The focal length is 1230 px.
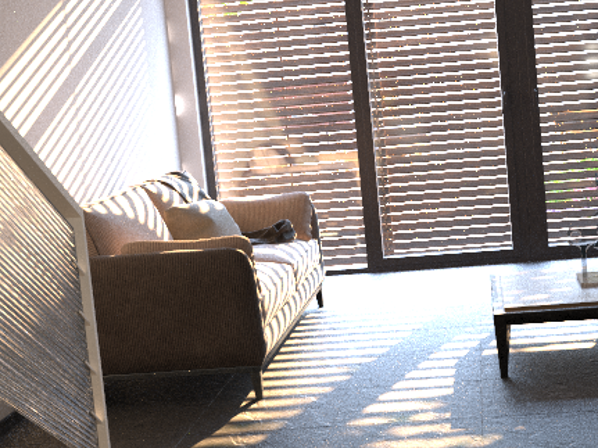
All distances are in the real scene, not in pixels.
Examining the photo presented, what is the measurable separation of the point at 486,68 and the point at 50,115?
353cm

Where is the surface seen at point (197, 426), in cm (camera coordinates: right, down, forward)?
(-42, 84, 513)

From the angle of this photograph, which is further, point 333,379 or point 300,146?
point 300,146

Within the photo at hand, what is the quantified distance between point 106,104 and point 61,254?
3.81m

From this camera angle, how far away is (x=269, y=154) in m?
8.89

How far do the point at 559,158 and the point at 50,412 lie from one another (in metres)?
5.96

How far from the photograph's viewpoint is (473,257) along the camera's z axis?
869 centimetres

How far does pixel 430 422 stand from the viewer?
483cm

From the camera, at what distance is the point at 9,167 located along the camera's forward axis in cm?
312

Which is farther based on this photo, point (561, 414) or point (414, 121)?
point (414, 121)

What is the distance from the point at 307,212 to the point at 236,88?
71.5 inches

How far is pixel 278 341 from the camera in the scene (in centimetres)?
594

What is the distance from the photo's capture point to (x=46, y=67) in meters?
6.22

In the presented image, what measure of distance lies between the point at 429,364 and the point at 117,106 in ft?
8.75

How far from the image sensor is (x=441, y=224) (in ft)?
28.8

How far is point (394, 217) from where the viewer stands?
8817 mm

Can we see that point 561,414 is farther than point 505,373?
No

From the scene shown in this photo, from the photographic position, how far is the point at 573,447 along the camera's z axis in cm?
432

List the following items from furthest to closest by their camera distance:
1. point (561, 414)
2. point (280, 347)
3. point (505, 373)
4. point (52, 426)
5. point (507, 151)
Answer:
1. point (507, 151)
2. point (280, 347)
3. point (505, 373)
4. point (561, 414)
5. point (52, 426)

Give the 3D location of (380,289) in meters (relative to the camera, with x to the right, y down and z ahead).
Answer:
(0.54, 0.43, 8.06)

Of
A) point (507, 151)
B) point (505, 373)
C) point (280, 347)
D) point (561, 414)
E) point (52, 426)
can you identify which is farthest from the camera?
point (507, 151)

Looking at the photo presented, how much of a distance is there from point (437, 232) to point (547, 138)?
3.37 feet

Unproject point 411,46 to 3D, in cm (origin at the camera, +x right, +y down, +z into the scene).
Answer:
(80, -125, 865)
